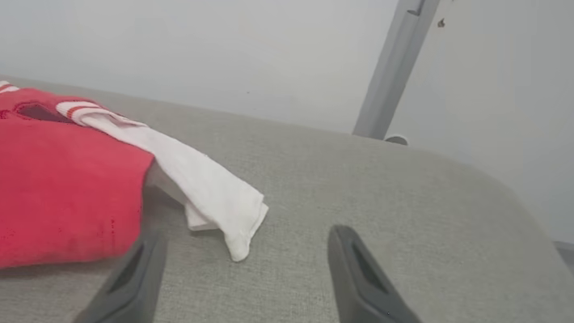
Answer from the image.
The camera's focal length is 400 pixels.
Question: Q: distance between the point at x=448, y=33 and the point at x=478, y=271? (in mm)
Answer: Roughly 385 mm.

Question: Determine whether the point at x=263, y=315 or the point at x=478, y=271 is closer to the camera.
Answer: It's the point at x=263, y=315.

Question: For this image, determine the depth of the point at x=448, y=33. (in mm)
Answer: Somewhere near 577 mm.

Question: How far is the point at x=263, y=315 located from the point at x=69, y=62? (in mm)
Answer: ~508 mm

Question: Distance from the point at x=486, y=264 to the point at x=542, y=75? (in mm)
Answer: ~427 mm

